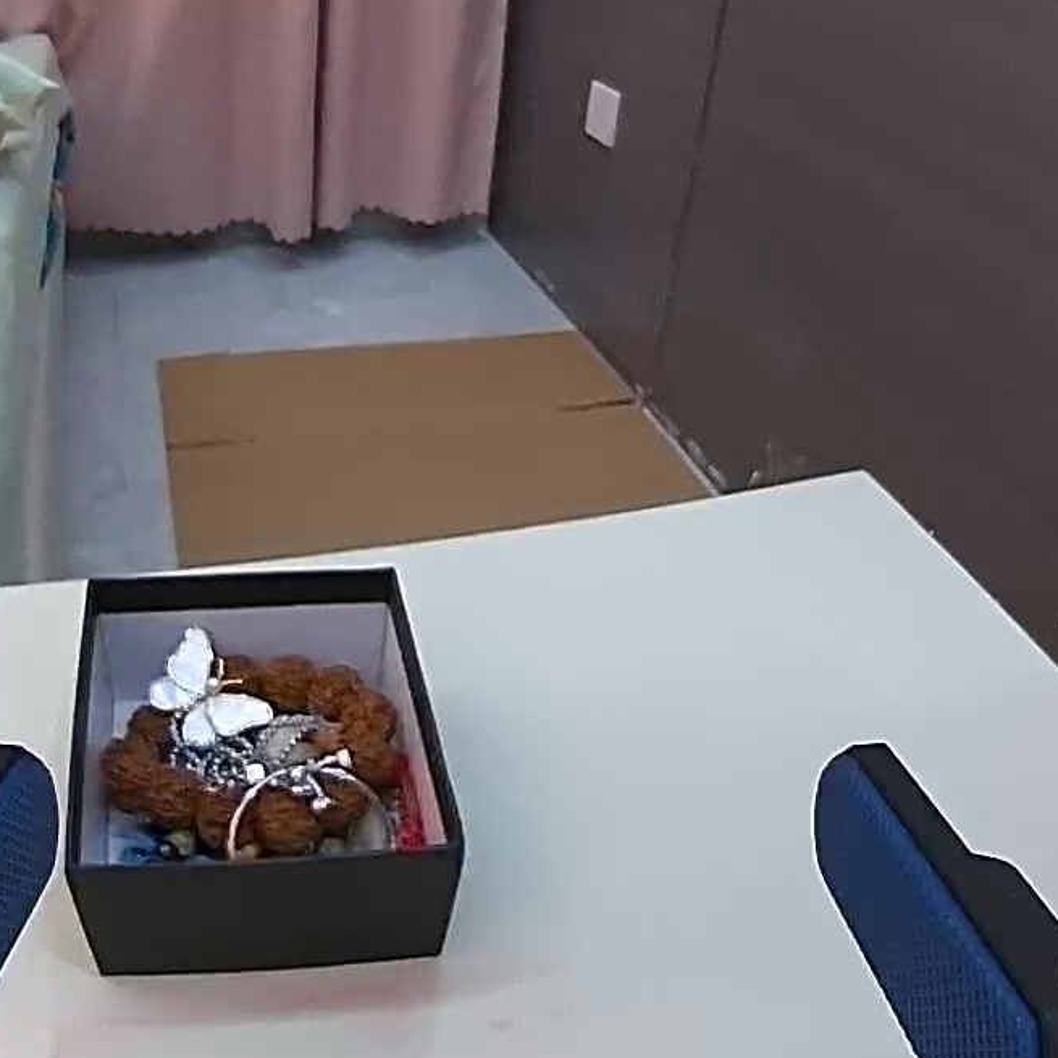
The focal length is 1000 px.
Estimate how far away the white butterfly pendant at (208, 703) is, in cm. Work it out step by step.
Physical size ≈ 3.4 cm
Endpoints: (170, 661), (237, 735)
Size in pixels = √((237 - 170)² + (735 - 661)²) = 100 px
Distance = focal length × physical size / size in pixels = 1000 × 3.4 / 100 = 34.0 cm
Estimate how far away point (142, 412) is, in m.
1.35
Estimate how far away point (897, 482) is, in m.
0.95
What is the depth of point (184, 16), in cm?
148.7
